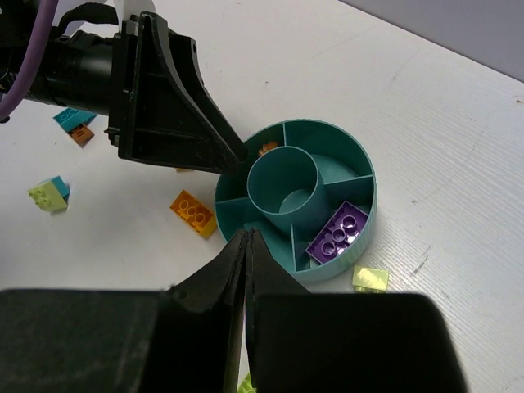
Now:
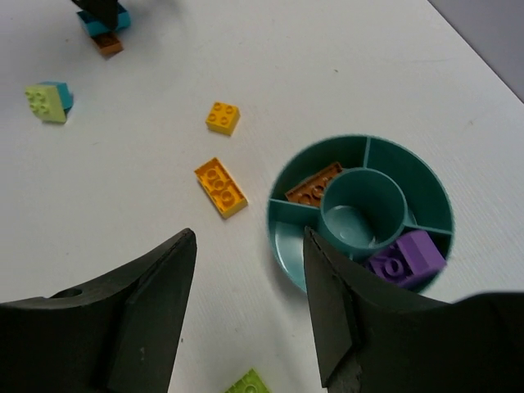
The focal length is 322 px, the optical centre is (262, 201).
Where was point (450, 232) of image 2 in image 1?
[371, 174]
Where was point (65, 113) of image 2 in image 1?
[65, 199]
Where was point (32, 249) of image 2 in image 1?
hidden
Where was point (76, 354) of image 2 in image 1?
on the gripper
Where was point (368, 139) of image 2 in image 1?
[283, 124]
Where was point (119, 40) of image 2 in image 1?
[88, 128]
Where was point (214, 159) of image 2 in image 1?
[183, 191]
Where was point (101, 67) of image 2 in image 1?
[81, 155]
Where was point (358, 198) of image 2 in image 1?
[297, 177]
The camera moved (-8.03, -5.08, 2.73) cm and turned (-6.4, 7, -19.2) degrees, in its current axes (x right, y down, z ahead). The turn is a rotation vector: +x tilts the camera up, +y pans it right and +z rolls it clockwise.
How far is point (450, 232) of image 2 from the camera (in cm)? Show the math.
In image 1: (371, 174)
Lens distortion: small
Corrected for the turn = (371, 174) rotated by (6.4, -7, 19.2) degrees = (339, 170)
Disparity in x = 339 - 450 = -111 px
Pixels from centre = 339 - 262 = 77 px
Depth = (focal length * move right - pixels from centre * move ahead) / disparity = (322 * (-8.03) - 77 * 2.73) / (-111) = (-2585.66 - 210.21) / (-111) = -2795.87 / (-111) = 25.2 cm
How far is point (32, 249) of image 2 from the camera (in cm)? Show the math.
In image 1: hidden, so can't triangulate
Depth ≈ 38.0 cm
